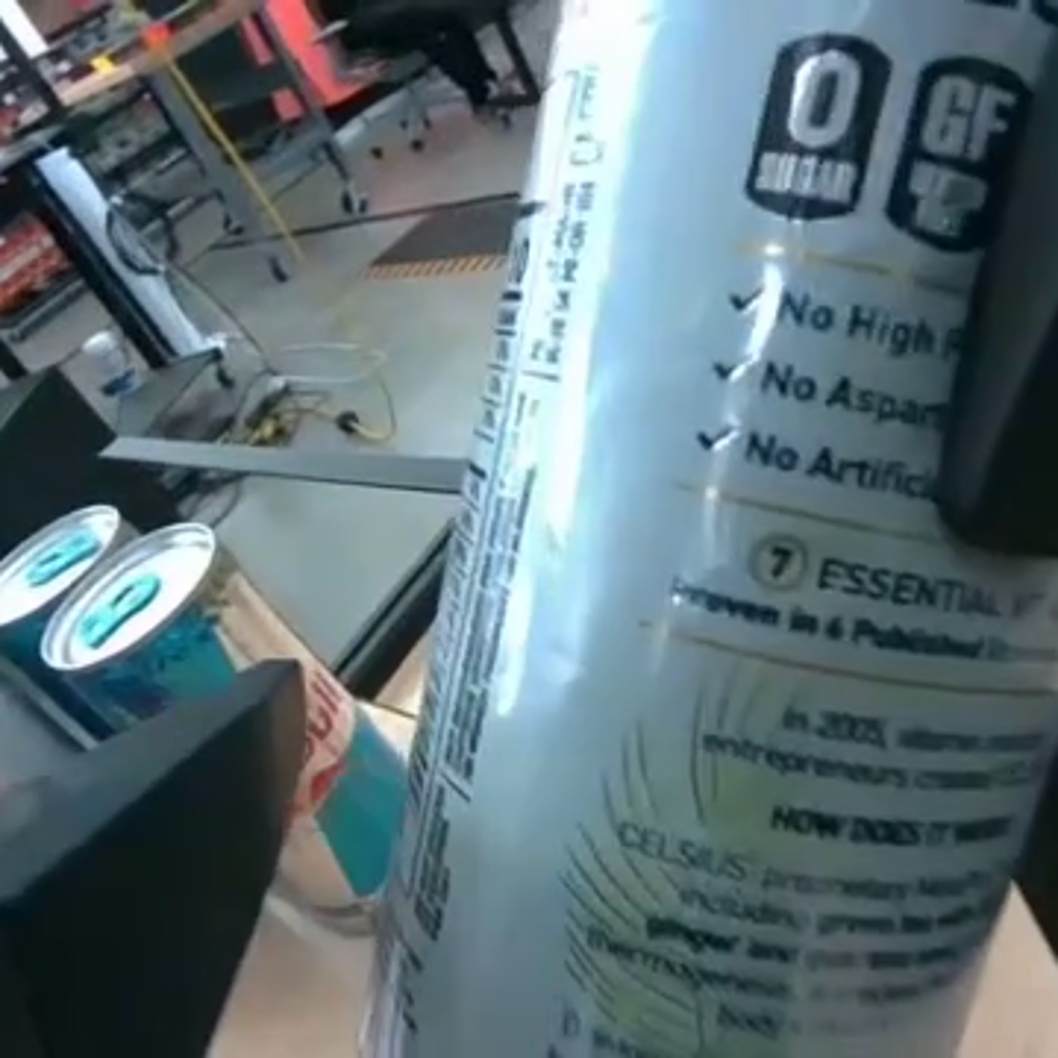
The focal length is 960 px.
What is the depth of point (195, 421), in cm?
320.0
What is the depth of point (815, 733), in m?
0.070
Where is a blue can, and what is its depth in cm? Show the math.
Pixel: (133, 648)
Edge pixels: (42, 660), (221, 602)
Span in pixels = sqrt((221 - 42)^2 + (660 - 602)^2) = 188 px
Physical span ≈ 4.8 cm
Depth = focal length * physical span / span in pixels = 960 * 4.8 / 188 = 24.5 cm
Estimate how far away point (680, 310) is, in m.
0.067
